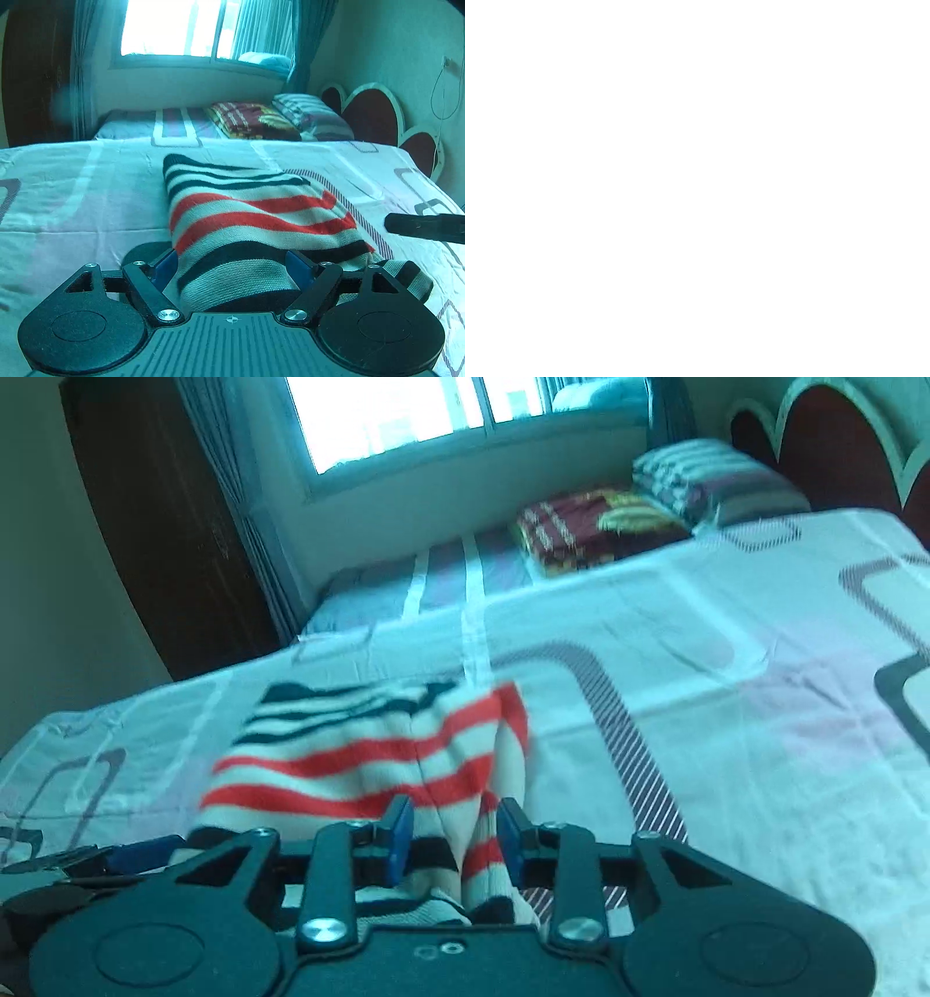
Checking the heart-shaped headboard near (x=374, y=113) against the striped knit garment near (x=250, y=220), the one with less depth is the striped knit garment.
The z-distance from the camera to the folded dark red blanket near (x=253, y=118) is 1.3 meters.
The camera's distance to the striped pillow near (x=310, y=113) comes out to 1.4 meters.
Of the patterned bedsheet near (x=72, y=202) and the spot at pixel (x=242, y=86), the more remote from the camera is the spot at pixel (x=242, y=86).
Taking depth into account, the striped pillow near (x=310, y=113) and the folded dark red blanket near (x=253, y=118) are 0.5 meters apart.
